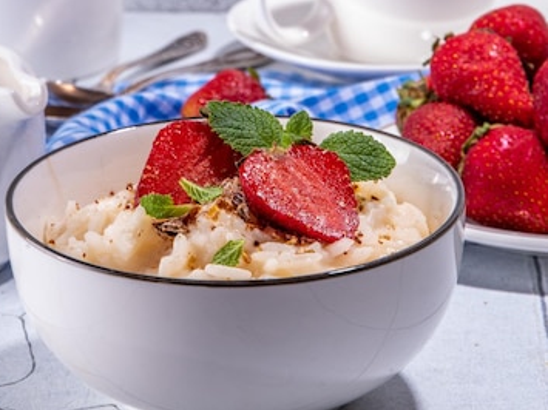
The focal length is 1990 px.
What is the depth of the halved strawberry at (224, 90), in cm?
84.4
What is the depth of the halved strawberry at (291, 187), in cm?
62.6
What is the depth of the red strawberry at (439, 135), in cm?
75.3
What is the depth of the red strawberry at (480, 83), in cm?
76.2
